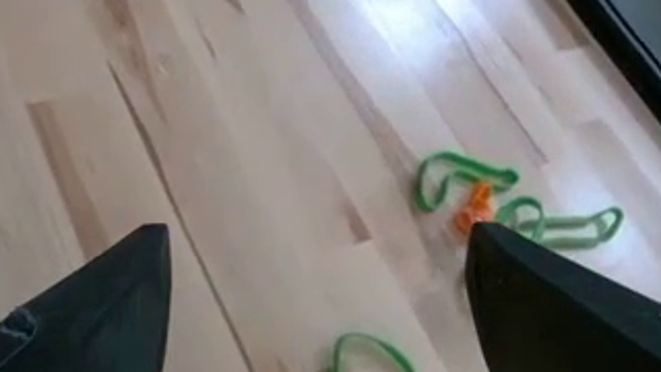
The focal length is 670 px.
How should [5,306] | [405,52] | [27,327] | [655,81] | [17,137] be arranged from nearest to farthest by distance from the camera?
1. [27,327]
2. [5,306]
3. [17,137]
4. [405,52]
5. [655,81]

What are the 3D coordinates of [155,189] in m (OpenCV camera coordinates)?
(-0.077, 0.001, 0.290)

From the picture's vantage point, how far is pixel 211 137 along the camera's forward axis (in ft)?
1.04

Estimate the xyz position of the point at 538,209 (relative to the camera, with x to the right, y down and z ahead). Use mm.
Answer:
(115, 13, 389)

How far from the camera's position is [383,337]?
30.7cm

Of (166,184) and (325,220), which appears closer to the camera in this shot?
(166,184)

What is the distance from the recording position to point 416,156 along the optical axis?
1.212 feet

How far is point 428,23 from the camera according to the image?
43.0 centimetres

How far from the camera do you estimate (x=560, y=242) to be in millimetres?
381

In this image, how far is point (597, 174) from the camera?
1.406ft

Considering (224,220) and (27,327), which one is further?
(224,220)

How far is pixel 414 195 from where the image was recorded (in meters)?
0.36

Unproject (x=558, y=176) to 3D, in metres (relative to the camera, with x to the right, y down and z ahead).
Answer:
(0.134, -0.006, 0.411)

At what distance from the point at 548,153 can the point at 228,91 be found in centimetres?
20.4

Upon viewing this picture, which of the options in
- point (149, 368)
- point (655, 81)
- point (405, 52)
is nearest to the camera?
point (149, 368)

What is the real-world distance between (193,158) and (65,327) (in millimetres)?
243

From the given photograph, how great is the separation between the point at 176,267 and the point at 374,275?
9.5cm

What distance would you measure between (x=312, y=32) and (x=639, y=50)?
257 mm

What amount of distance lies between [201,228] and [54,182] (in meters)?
0.07

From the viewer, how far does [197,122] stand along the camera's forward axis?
316 millimetres

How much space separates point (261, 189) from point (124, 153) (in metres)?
0.07

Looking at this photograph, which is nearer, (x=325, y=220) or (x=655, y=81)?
(x=325, y=220)

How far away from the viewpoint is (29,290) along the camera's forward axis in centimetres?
24.7
